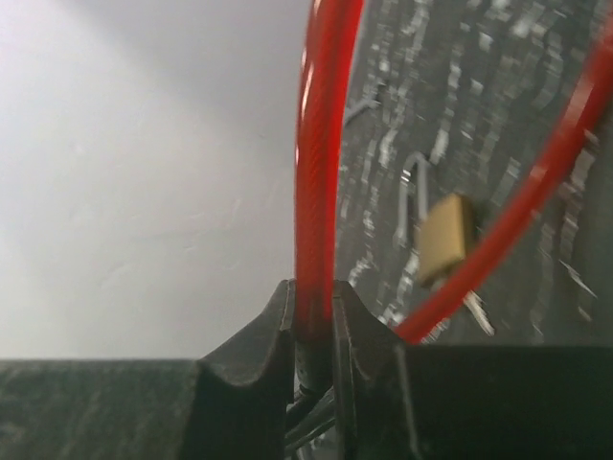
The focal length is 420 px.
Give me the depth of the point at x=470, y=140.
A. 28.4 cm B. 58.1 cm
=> A
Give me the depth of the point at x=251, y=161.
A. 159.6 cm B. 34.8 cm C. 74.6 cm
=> C
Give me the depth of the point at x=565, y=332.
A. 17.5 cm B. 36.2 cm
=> A
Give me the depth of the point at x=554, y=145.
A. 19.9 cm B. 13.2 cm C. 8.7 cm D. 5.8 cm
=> A
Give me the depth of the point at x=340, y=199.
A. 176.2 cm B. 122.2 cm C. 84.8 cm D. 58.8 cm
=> D
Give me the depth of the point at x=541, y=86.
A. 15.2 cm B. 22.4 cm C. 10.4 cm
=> B
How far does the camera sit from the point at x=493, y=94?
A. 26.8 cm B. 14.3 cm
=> A
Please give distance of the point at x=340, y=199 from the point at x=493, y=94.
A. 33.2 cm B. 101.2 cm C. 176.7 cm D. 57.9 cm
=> A
